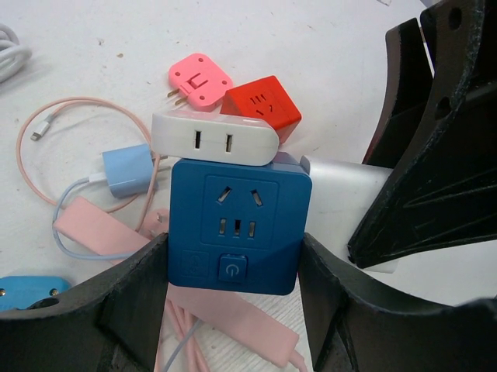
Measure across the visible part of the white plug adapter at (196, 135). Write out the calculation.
Real span ≈ 4.9 cm
Endpoints: (151, 130), (278, 144)
Span in pixels = √((278 − 151)² + (144 − 130)²) = 128 px
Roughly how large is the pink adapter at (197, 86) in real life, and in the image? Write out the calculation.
Real span ≈ 6.7 cm
Endpoints: (174, 64), (217, 105)
Span in pixels = √((217 − 174)² + (105 − 64)²) = 59 px
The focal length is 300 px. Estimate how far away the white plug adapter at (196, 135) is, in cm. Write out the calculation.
Depth = focal length × real span ÷ span in pixels = 300 × 4.9 ÷ 128 = 11.5 cm
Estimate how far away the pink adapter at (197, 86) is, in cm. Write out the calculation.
Depth = focal length × real span ÷ span in pixels = 300 × 6.7 ÷ 59 = 34.1 cm
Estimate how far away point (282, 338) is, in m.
0.227
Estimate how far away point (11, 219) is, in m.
0.259
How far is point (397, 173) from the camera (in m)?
0.136
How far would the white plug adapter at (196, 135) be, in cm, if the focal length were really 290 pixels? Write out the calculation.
Depth = focal length × real span ÷ span in pixels = 290 × 4.9 ÷ 128 = 11.1 cm
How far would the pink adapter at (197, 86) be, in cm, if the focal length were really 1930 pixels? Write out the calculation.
Depth = focal length × real span ÷ span in pixels = 1930 × 6.7 ÷ 59 = 219.2 cm
